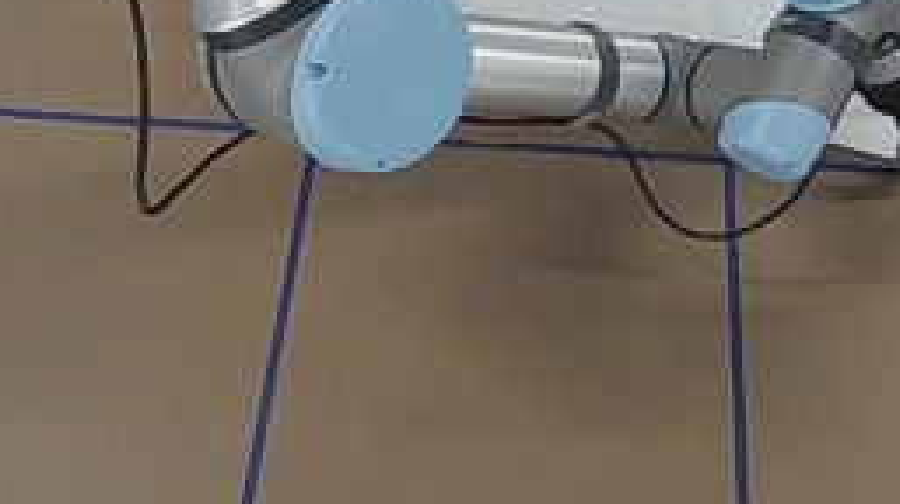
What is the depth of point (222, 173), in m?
1.227
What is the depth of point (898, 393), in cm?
109.7
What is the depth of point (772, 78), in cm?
98.4
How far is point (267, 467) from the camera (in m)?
1.058
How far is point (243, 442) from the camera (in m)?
1.073
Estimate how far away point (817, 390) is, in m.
1.101
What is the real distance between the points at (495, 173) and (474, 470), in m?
0.297
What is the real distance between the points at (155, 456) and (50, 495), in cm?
8.7
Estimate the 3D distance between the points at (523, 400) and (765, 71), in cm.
34.0
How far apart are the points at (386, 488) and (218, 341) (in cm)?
20.2
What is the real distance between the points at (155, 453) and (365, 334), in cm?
20.0
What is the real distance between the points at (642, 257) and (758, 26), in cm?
30.4
